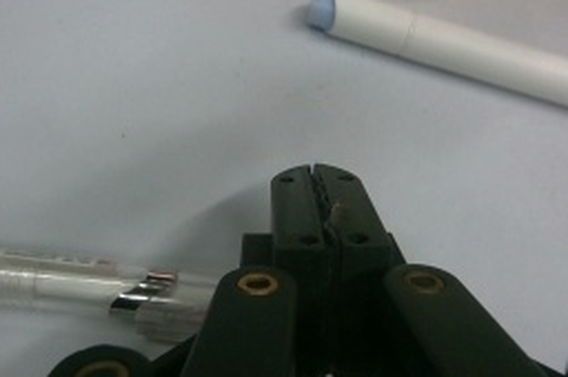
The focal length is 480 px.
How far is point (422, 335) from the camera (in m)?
0.060
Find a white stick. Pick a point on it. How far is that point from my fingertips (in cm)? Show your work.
Where the fingertips would meet: at (307, 223), depth ~ 11.4 cm
White stick: at (515, 63), depth ~ 13.4 cm
Ahead = object depth - fingertip depth = 13.4 - 11.4 = 2.0 cm
Right of the fingertips ~ 6.0 cm
Down from the fingertips ~ -4.4 cm
Straight-line distance = sqrt(ahead**2 + right**2 + down**2) = sqrt(2.0**2 + 6.0**2 + (-4.4)**2) = 7.7 cm
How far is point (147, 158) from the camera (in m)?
0.124
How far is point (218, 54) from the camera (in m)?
0.138
